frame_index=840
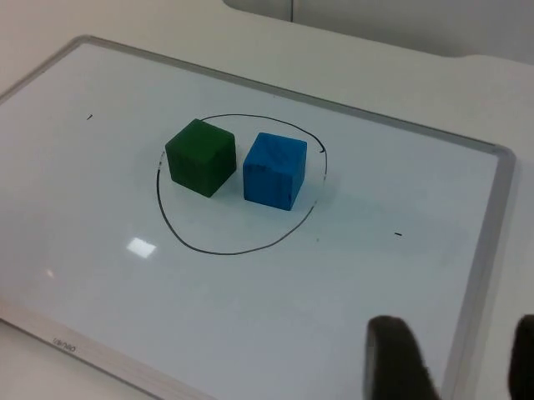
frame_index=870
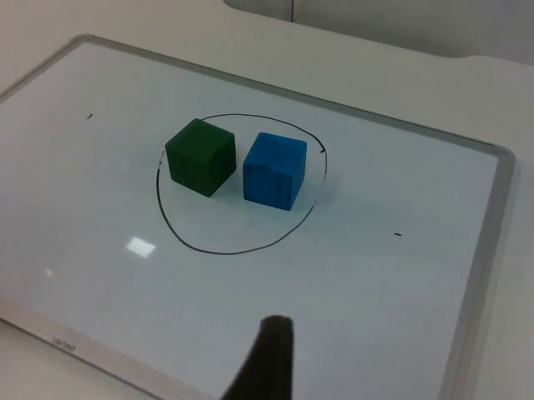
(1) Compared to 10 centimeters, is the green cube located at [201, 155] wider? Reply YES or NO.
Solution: NO.
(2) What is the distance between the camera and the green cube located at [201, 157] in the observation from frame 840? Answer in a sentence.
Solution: That's 48.1 centimeters.
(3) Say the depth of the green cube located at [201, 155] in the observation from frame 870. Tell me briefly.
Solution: About 48.2 centimeters from the camera.
